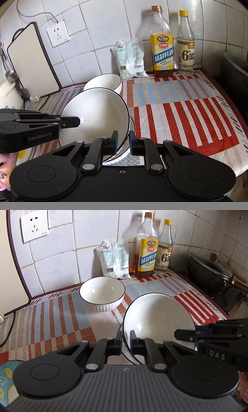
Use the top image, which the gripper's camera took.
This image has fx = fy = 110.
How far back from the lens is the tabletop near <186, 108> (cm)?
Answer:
27.9
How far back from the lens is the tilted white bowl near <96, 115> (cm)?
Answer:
18.2
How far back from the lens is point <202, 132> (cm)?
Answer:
21.8
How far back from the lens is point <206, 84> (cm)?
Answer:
32.8
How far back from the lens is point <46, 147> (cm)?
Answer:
27.8
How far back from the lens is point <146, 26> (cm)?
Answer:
33.3
